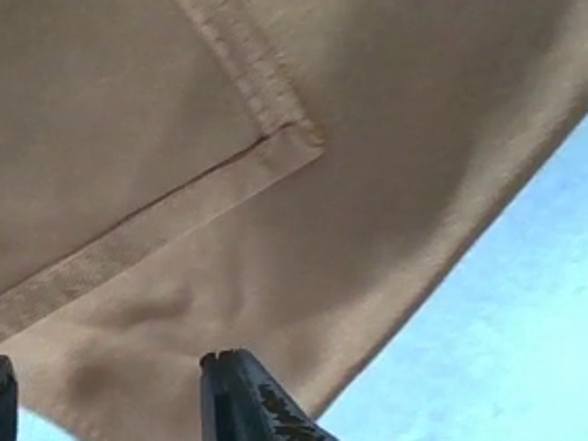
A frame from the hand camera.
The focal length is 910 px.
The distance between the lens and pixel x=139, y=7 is six inches.
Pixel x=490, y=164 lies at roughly seven inches from the camera.
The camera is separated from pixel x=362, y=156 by seven inches.
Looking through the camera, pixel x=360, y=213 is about seven inches away.
